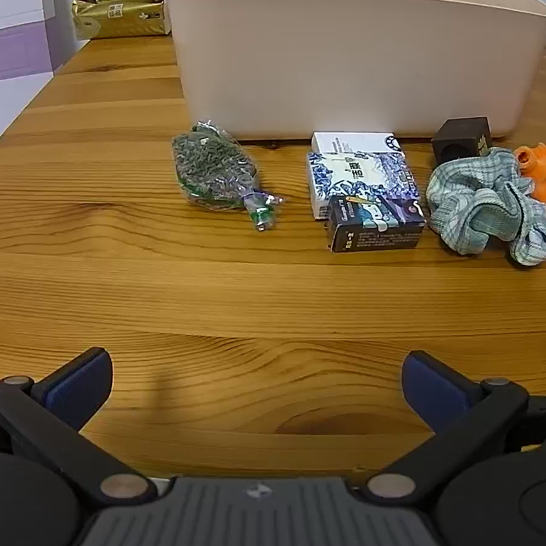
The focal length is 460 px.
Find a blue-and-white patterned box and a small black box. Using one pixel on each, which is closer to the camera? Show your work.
Blue-and-white patterned box: pixel (368, 175), depth ≈ 26.6 cm
Small black box: pixel (361, 224), depth ≈ 23.7 cm
Depths: 23.7 < 26.6
Closer to the camera: small black box
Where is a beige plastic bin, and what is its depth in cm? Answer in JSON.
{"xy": [293, 43], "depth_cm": 26.2}
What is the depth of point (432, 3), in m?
0.239
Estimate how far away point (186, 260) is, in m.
0.251
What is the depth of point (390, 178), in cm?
26.4
